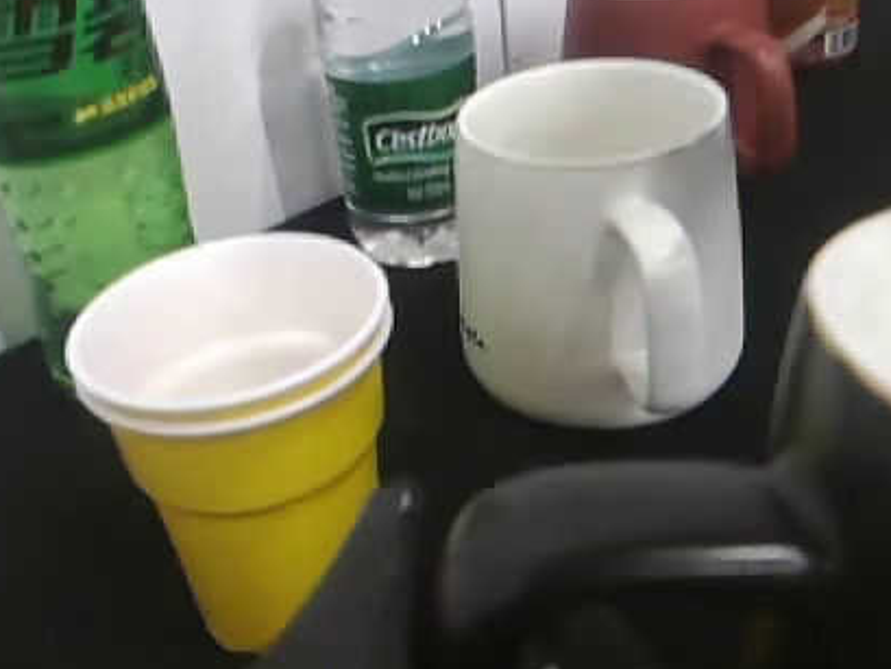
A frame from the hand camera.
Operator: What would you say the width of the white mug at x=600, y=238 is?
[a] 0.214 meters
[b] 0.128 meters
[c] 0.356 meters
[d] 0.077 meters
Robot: d
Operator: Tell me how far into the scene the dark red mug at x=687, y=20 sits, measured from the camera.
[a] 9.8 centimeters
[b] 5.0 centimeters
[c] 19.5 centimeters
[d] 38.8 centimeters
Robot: d
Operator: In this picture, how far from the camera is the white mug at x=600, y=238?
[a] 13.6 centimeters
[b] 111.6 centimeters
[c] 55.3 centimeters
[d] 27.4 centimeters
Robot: d
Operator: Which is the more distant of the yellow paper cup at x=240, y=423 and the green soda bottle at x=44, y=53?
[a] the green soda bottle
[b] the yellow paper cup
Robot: a
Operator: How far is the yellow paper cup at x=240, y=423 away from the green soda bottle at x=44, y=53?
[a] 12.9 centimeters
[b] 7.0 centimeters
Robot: a
